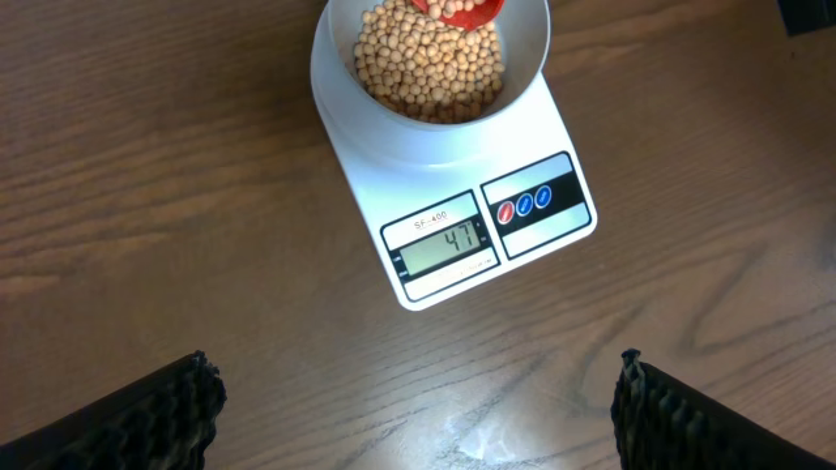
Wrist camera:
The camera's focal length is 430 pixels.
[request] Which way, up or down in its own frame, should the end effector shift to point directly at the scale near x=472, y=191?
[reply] Down.
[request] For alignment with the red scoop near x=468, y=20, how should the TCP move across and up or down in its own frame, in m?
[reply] Right: 0.025 m, up: 0.076 m.
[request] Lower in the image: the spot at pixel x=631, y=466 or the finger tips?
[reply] The spot at pixel x=631, y=466.
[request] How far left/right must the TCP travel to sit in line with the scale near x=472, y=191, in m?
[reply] Right: 0.034 m.
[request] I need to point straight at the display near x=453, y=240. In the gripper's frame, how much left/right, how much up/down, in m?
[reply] Right: 0.022 m, down: 0.057 m.
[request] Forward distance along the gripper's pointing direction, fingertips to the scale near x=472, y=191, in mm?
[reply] Around 199 mm.
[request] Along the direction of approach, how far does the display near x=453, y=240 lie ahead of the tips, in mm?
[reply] Around 185 mm.
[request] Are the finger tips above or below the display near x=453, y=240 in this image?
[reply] Below.
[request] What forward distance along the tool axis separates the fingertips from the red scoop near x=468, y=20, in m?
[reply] Around 0.177 m.
